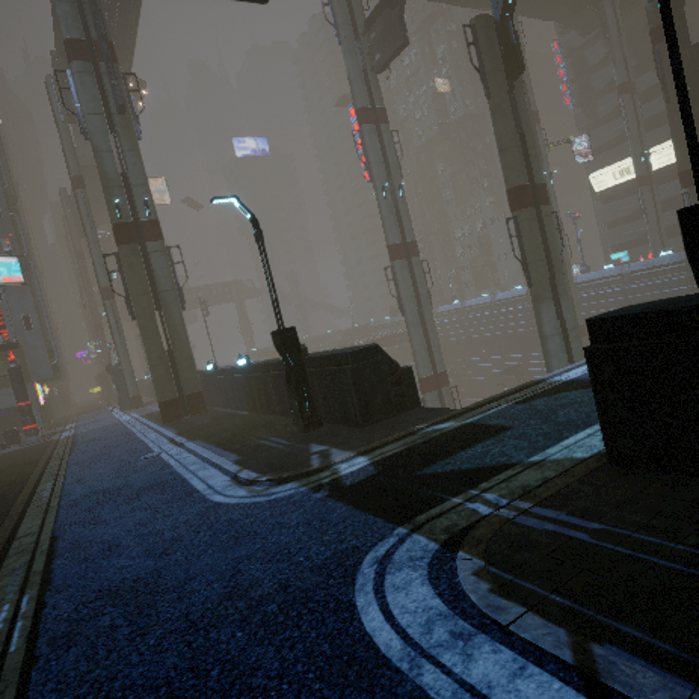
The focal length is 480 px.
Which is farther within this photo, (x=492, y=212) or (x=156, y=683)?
(x=492, y=212)

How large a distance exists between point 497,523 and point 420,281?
27.7 meters

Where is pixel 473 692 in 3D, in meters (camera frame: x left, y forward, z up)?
(-0.86, 3.35, -2.37)

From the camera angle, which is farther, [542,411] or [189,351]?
[189,351]

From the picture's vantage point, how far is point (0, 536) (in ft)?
34.2

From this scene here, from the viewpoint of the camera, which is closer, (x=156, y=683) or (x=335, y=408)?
(x=156, y=683)

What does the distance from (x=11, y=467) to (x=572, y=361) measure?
25981 millimetres

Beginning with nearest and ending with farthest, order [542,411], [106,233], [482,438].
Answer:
[482,438], [542,411], [106,233]

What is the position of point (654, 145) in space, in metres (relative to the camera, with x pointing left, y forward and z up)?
(-33.47, 52.10, 22.35)

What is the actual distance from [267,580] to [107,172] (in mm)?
23903

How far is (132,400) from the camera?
1550 inches

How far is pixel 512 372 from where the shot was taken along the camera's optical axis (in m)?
60.1

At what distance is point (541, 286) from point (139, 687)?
72.7ft

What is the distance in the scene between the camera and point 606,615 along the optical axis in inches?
148

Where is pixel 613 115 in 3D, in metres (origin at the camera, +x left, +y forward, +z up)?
(-31.56, 56.75, 27.92)

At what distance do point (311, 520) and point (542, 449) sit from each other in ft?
12.5

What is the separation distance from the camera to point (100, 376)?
6096 centimetres

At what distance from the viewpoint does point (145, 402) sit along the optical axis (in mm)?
45751

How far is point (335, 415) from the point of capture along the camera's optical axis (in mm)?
13416

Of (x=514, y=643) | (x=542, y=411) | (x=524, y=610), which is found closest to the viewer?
(x=514, y=643)

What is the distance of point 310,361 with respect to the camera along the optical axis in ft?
47.3

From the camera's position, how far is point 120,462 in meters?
16.1

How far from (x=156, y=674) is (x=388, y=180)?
31.2 m
